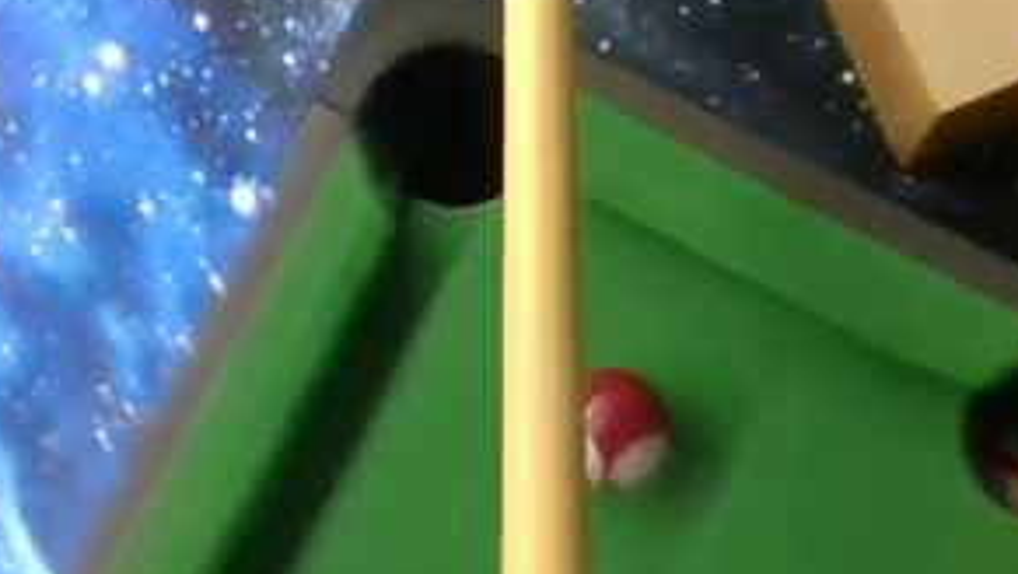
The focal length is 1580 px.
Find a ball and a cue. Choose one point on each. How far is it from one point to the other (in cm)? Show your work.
Ball: pixel (627, 439), depth ~ 31.9 cm
Cue: pixel (543, 428), depth ~ 18.1 cm
Gap in the image plane ~ 1.6 cm
Depth gap = 31.9 - 18.1 = 13.8 cm
Straight-line distance = sqrt(gap in the image plane**2 + depth gap**2) = sqrt(1.6**2 + 13.8**2) = 13.9 cm
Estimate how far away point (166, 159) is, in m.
0.408
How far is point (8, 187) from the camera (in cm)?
41.0
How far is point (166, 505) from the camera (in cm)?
33.0
